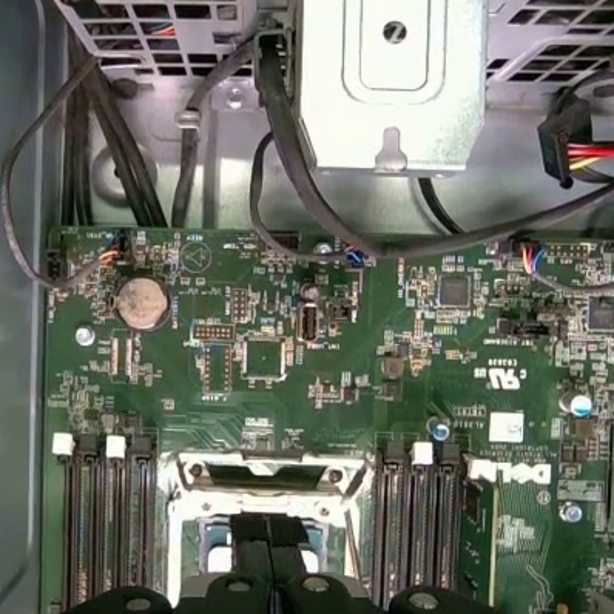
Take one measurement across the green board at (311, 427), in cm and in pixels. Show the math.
Actual size: about 22.5 cm
Endpoints: (46, 417), (610, 440)
Apparent size = sqrt((610 - 46)^2 + (440 - 417)^2) = 564 px
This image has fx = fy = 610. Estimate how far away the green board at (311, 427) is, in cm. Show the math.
Depth = focal length * actual size / apparent size = 610 * 22.5 / 564 = 24.3 cm
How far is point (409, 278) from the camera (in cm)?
24.0
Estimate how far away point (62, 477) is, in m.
0.248
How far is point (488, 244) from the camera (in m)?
0.239
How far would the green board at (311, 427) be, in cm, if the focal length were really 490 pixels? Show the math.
Depth = focal length * actual size / apparent size = 490 * 22.5 / 564 = 19.5 cm
